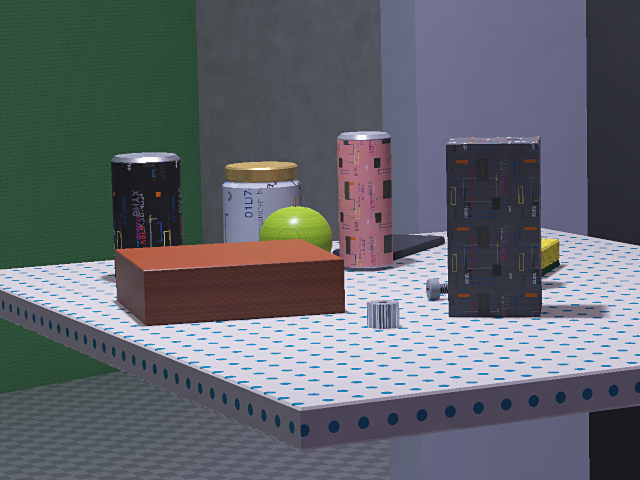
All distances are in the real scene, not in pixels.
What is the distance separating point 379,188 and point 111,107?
3.630 metres

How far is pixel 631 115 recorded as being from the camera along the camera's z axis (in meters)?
2.357

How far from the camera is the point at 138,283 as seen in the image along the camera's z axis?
178.6 cm

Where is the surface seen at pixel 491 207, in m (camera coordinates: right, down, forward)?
(0.143, -0.027, 1.756)

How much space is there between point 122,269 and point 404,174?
1.569 metres

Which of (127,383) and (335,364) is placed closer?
(335,364)

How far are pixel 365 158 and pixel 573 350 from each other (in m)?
0.485

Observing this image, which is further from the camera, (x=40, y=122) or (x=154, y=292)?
(x=40, y=122)

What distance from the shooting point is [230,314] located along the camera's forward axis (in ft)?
5.843

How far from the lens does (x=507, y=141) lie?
1.759 metres

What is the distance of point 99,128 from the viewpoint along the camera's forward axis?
5586 mm

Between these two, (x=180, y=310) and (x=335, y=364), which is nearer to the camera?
(x=335, y=364)

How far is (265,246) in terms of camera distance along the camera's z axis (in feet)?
6.211

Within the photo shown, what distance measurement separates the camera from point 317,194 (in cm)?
552.7

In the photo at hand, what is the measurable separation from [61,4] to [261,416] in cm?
410.8

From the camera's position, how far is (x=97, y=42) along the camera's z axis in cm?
556.0

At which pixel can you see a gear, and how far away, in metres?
[383,314], 1.722 metres

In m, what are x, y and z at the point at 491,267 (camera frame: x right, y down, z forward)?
(0.144, 0.023, 1.762)

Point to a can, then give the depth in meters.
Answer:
[365,201], 2.043 meters
